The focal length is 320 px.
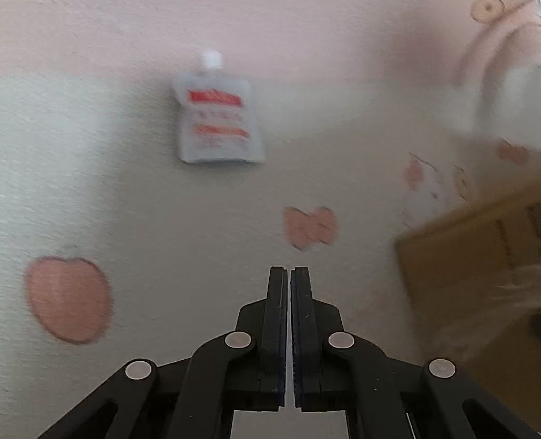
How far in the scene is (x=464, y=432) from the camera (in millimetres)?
45

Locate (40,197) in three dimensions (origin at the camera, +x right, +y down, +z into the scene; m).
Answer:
(-0.141, -0.010, 0.161)

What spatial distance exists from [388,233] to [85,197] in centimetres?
26.0

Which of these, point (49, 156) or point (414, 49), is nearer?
point (49, 156)

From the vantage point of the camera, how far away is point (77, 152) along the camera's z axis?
178 millimetres

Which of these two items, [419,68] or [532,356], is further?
[419,68]

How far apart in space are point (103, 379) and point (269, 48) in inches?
11.68

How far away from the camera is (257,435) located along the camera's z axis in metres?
0.184

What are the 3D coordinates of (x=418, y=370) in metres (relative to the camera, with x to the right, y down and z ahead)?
(0.037, 0.040, 0.070)

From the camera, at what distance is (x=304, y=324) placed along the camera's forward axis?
0.089m

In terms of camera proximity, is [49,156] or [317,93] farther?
[317,93]

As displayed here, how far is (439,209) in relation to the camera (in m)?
0.360

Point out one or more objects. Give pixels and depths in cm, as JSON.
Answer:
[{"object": "cardboard box", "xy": [499, 254], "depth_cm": 21.4}, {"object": "small white pouch", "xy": [217, 122], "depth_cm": 23.2}, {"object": "pink cartoon-cat blanket", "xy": [36, 158], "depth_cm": 16.3}]

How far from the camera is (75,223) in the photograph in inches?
6.67

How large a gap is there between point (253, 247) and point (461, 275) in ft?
0.598

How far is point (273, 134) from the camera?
10.27 inches

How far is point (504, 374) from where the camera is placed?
8.05 inches

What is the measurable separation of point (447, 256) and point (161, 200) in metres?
0.238
